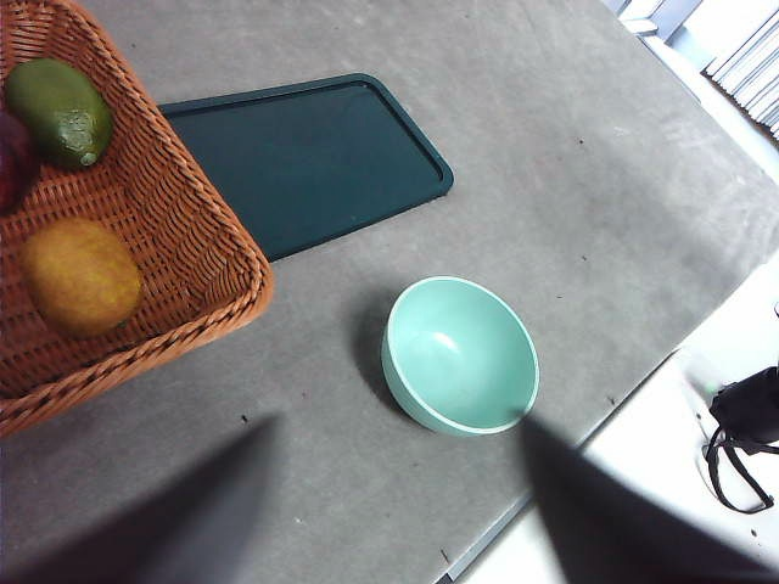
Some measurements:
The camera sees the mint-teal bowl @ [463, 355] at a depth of 44.5 centimetres.
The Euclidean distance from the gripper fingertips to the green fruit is 34.4 centimetres.
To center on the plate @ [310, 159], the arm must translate left.
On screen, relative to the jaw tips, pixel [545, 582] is lower.
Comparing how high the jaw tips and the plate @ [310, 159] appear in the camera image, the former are lower.
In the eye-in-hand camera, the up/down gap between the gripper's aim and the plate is 0.9 centimetres up.
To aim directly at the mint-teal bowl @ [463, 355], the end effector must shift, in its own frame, down.
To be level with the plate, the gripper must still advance 40.1 centimetres.
